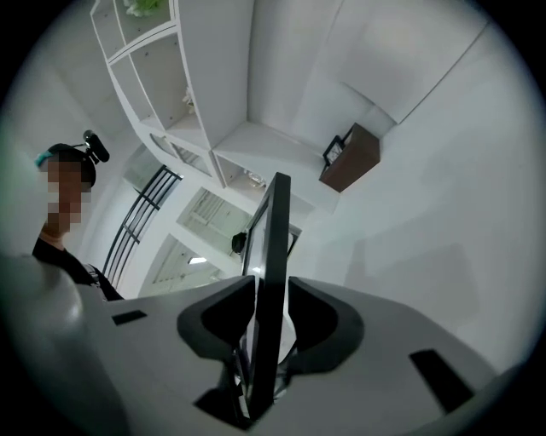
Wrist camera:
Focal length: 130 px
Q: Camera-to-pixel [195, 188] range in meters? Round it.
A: 2.1 metres.
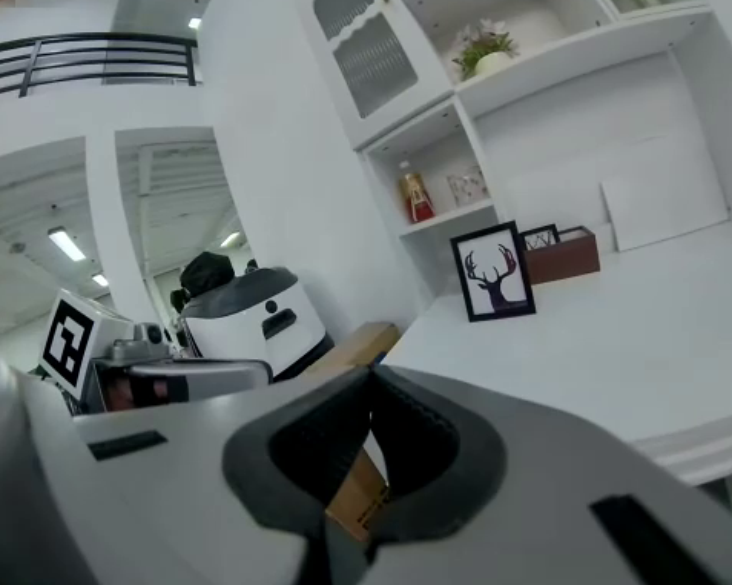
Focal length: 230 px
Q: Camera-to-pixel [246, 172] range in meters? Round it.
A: 1.3 metres.
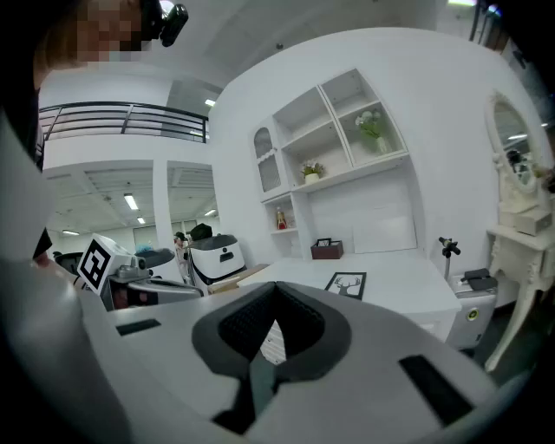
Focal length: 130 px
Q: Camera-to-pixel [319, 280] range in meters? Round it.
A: 0.6 metres.
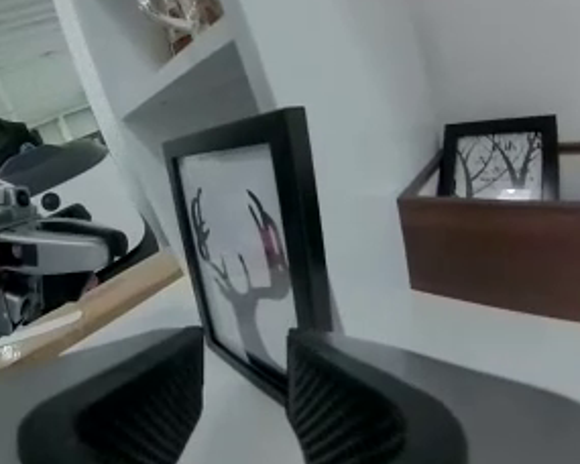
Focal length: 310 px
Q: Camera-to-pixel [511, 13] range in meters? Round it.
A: 0.2 metres.
